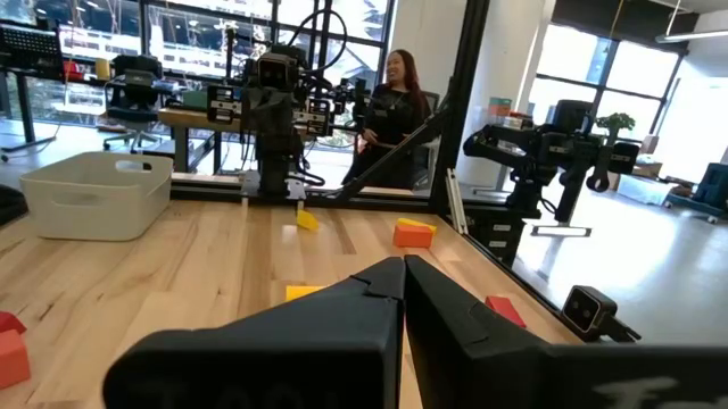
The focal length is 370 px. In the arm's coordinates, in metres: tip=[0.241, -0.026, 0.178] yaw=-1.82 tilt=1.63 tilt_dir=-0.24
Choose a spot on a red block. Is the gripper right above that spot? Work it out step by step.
Red block: at (11, 323)
Spot straight below the gripper: below the picture
Offset right in the picture ≈ -0.292 m
Offset up in the picture ≈ 0.170 m
Picture right, in the arm's axes = (cos(yaw), sin(yaw)) = (cos(-1.82), sin(-1.82)) = (-0.247, -0.969)
Picture up, in the arm's axes = (-sin(yaw), cos(yaw)) = (0.969, -0.247)
Move = offset right · picture right + offset up · picture up = -0.292 · (-0.247, -0.969) + 0.170 · (0.969, -0.247) = (0.237, 0.241) m
New position = tip + move = (0.241, -0.026) + (0.237, 0.241) = (0.478, 0.215) m
Distance to move = √(0.237² + 0.241²) = 0.338 m
Lined up (within 0.02 m)? 0.338 ≥ 0.02, so no
